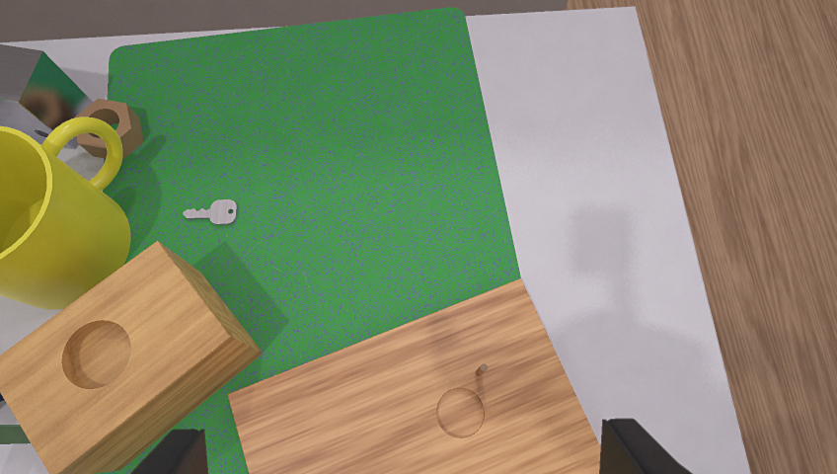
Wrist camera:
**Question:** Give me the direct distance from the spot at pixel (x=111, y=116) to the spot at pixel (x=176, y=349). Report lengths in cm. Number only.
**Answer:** 22

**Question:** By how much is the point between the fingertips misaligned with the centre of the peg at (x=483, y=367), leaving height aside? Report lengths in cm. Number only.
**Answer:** 6

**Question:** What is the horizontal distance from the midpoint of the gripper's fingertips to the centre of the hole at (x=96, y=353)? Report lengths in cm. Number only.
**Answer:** 18

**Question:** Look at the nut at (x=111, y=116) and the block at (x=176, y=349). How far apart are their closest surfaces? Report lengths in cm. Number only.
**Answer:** 11

